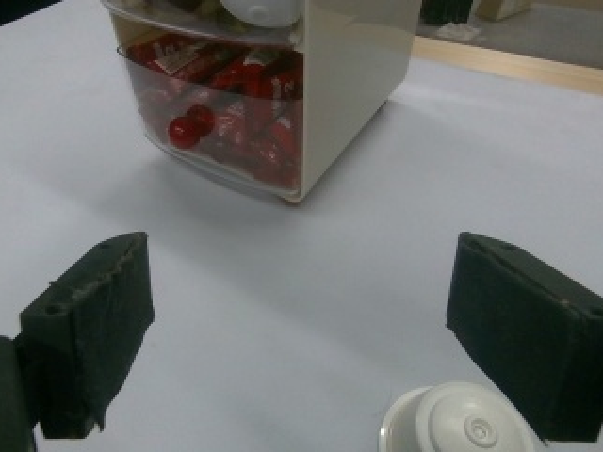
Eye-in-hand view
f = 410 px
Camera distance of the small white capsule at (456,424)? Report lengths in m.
0.140

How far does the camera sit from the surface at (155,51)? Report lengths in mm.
219

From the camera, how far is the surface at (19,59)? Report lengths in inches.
15.4

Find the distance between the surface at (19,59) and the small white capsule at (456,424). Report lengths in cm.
48.6

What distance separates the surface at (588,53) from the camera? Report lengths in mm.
1858

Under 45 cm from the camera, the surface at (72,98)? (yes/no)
Yes

